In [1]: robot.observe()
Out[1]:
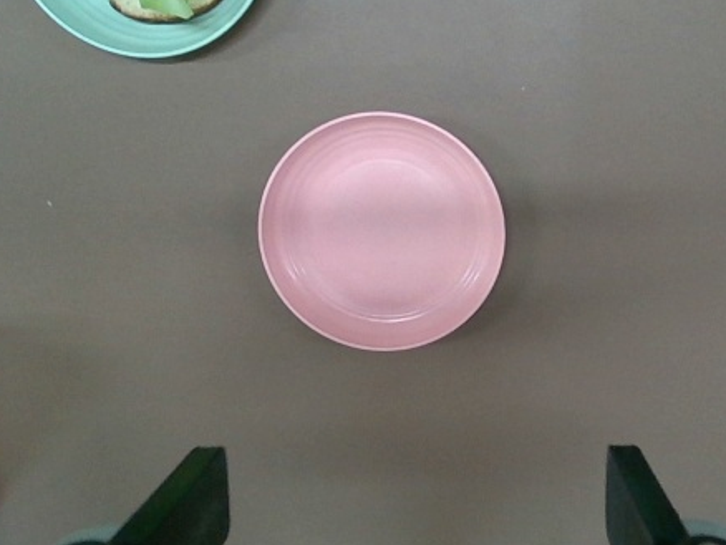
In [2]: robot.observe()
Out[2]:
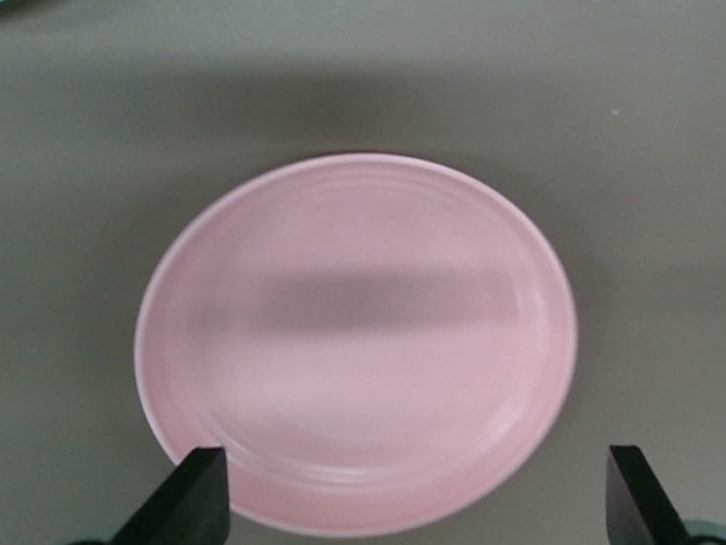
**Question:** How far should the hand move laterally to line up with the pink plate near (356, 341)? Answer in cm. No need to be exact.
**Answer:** 4 centimetres left

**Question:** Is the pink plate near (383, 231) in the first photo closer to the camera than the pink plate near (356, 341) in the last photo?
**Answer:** No

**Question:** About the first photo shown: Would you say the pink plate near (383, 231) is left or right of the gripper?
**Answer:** Left

